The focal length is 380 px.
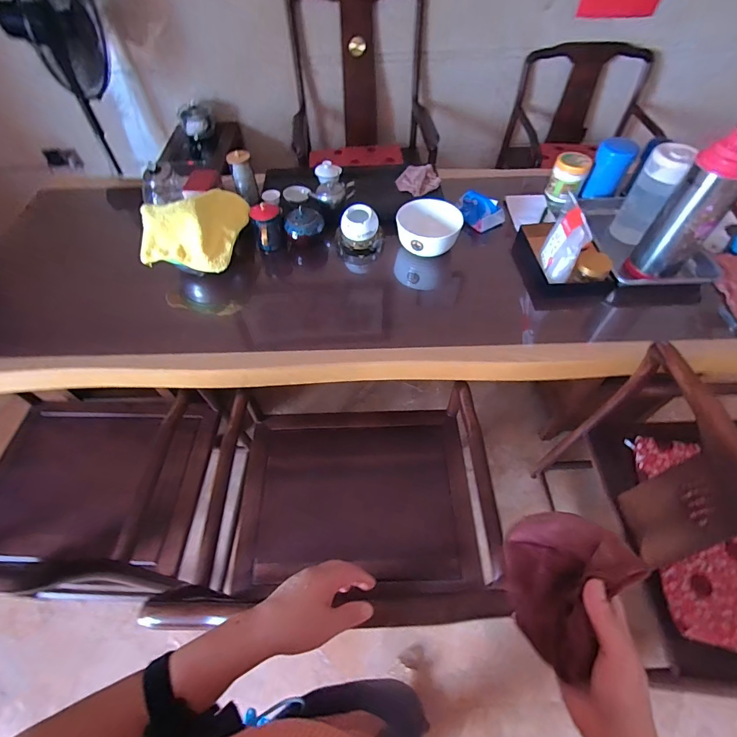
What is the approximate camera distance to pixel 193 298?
118.8 centimetres

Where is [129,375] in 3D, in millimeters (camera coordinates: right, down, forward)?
(-659, 20, 1052)

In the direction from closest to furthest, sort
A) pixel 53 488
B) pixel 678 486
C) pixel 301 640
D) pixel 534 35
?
pixel 301 640 < pixel 678 486 < pixel 53 488 < pixel 534 35

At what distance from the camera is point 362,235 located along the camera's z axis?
112.3cm

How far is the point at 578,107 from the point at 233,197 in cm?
202.4

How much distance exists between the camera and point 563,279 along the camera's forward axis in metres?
1.01

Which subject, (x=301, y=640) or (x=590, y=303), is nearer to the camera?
(x=301, y=640)

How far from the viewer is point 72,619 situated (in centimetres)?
126.6

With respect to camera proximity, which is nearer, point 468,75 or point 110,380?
point 110,380

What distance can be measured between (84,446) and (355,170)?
1.26 metres

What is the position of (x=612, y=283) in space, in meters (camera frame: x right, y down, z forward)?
(0.661, -0.231, 1.032)

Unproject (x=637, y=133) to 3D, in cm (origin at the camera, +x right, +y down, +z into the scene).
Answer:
(145.6, -127.6, 206.8)

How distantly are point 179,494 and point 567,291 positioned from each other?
120.8cm

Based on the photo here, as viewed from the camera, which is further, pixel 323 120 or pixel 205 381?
pixel 323 120

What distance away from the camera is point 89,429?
3.972 ft

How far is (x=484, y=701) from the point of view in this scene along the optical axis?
1138mm

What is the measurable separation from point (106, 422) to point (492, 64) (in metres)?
2.38

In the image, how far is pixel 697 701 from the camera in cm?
118.3

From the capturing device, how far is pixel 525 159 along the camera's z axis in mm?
2211

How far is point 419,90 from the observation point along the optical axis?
194.8 centimetres

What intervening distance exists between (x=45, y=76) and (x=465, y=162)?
200.7 centimetres

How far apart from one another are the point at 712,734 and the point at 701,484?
99.8cm

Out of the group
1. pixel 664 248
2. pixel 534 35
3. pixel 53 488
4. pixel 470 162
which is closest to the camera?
pixel 664 248
